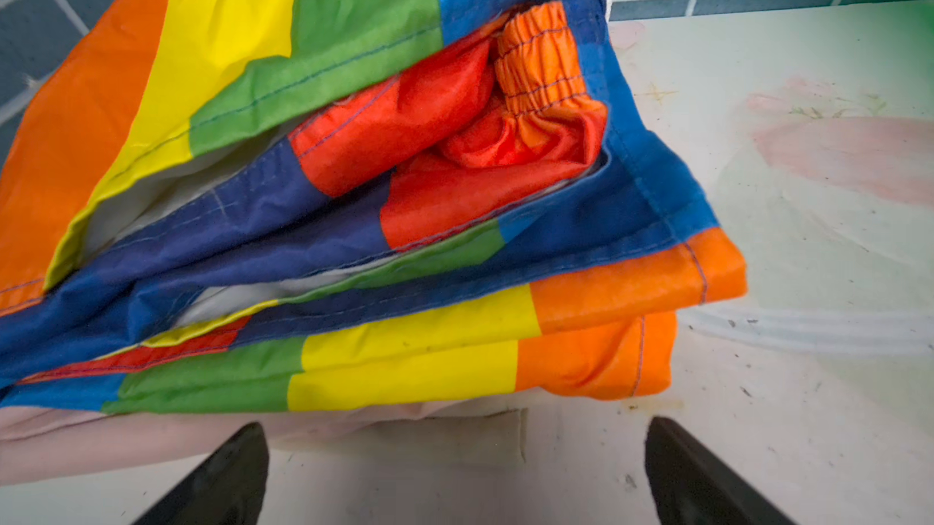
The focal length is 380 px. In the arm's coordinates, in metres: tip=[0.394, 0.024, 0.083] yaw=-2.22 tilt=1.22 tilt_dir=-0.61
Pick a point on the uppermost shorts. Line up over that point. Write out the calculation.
Uppermost shorts: at (307, 77)
Where the gripper would land: (472, 492)
Gap right in the picture ≈ -0.028 m
Gap up in the picture ≈ 0.055 m
Picture right, in the arm's axes = (cos(yaw), sin(yaw)) = (cos(-2.22), sin(-2.22)) = (-0.605, -0.797)
Picture up, in the arm's axes = (-sin(yaw), cos(yaw)) = (0.797, -0.605)
Move = gap right * picture right + gap up * picture up = -0.028 * (-0.605, -0.797) + 0.055 * (0.797, -0.605) = (0.061, -0.011) m
Target = tip + move = (0.394, 0.024) + (0.061, -0.011) = (0.455, 0.013) m
Distance to move = sqrt(0.061^2 + (-0.011)^2) = 0.062 m
Lined up before moving (within 0.02 m)? 0.062 >= 0.02, so no
